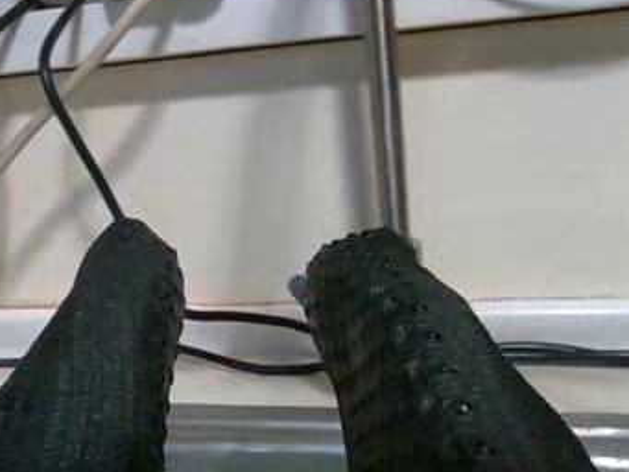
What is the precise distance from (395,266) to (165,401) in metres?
0.032

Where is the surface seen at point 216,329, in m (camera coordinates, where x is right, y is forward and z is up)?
(-0.065, 0.484, -0.061)

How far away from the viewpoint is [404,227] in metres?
0.399

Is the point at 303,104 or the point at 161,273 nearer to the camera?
the point at 161,273

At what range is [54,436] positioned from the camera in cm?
6.0

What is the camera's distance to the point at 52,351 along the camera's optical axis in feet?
0.223

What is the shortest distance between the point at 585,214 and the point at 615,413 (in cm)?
11.3

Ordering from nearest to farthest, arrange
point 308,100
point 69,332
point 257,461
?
1. point 69,332
2. point 257,461
3. point 308,100

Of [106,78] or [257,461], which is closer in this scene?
[257,461]

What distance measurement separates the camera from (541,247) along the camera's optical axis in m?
0.455

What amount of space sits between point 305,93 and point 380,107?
82 mm

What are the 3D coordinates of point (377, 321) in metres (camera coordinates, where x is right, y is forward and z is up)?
(0.006, 0.081, -0.009)

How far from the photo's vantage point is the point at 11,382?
66mm

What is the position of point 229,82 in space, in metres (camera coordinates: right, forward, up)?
(-0.053, 0.454, 0.096)

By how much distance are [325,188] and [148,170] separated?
117 millimetres

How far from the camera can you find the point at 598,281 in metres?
0.457

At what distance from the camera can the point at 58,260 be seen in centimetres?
50.3

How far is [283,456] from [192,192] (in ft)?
0.581

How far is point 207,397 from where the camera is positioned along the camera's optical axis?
1.447 feet

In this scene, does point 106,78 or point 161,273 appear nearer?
point 161,273

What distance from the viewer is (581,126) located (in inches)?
17.06

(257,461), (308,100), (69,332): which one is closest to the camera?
(69,332)

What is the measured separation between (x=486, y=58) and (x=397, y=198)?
4.09 inches
